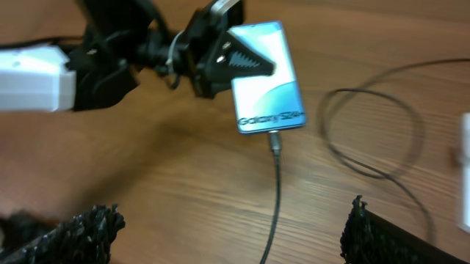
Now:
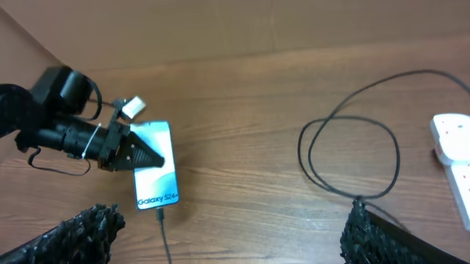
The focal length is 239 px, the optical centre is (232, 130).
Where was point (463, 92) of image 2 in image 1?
out of view
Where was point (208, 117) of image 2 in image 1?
hidden
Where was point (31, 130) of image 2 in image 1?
moved
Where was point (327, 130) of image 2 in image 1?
[353, 102]
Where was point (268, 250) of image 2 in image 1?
[262, 200]
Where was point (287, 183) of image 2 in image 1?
[297, 144]
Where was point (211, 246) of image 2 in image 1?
[208, 184]
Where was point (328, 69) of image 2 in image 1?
[372, 38]
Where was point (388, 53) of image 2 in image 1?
[444, 36]
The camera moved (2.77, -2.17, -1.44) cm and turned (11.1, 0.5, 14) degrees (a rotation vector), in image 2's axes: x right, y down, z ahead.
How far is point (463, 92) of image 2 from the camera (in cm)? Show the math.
Same point in image 1: out of view, so can't triangulate
Depth ≈ 48.6 cm
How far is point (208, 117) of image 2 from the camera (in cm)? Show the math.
Same point in image 1: hidden, so can't triangulate
Depth ≈ 63.9 cm
